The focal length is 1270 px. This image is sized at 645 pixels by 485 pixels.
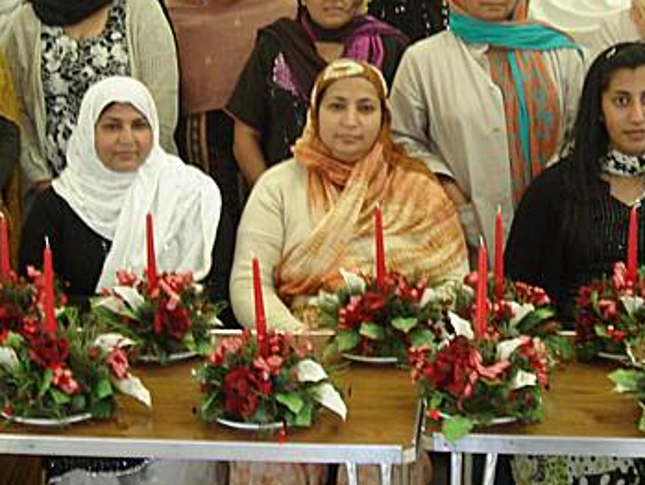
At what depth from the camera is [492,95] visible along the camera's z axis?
346 centimetres

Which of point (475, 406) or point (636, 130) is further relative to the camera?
point (636, 130)

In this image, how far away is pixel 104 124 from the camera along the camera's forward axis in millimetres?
3211

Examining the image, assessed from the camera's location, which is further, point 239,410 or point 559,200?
point 559,200

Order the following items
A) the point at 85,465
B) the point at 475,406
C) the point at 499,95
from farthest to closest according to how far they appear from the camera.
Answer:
1. the point at 499,95
2. the point at 85,465
3. the point at 475,406

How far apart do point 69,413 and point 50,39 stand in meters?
1.81

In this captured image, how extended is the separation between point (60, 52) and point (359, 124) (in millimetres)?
1083

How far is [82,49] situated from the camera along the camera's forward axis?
3712mm

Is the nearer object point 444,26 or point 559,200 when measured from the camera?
point 559,200

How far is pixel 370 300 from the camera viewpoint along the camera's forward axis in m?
2.53

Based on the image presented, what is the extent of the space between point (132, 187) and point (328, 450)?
1.32m

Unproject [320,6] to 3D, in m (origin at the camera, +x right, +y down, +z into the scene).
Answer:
(-0.01, -0.67, 3.58)

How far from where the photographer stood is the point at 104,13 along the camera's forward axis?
12.3 ft

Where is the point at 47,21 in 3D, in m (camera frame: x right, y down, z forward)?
(-0.81, -0.65, 3.76)

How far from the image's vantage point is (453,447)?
6.80 feet

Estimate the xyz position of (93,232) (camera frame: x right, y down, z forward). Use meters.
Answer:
(-0.57, -0.03, 3.19)

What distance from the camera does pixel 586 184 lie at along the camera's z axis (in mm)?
2987

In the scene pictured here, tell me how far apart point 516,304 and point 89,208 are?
126cm

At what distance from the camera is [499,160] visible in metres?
3.46

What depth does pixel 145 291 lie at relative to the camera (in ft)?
8.56

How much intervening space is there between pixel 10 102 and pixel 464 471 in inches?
69.8

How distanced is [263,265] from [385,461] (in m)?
1.08

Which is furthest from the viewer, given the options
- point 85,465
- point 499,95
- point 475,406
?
point 499,95
